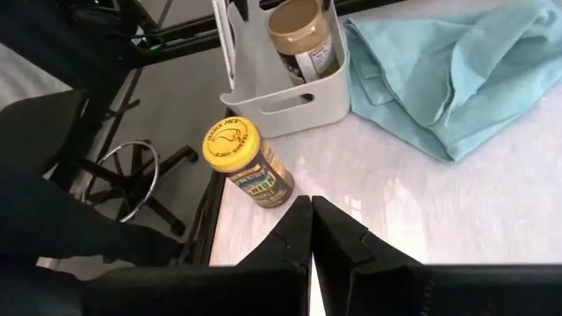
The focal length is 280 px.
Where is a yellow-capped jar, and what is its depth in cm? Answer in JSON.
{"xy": [239, 154], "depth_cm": 22.6}
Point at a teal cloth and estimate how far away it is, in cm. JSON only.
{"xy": [451, 74], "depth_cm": 28.0}
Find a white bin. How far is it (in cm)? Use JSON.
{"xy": [264, 99], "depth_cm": 29.0}
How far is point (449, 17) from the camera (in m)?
0.321
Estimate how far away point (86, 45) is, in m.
1.789
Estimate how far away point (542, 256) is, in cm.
21.9
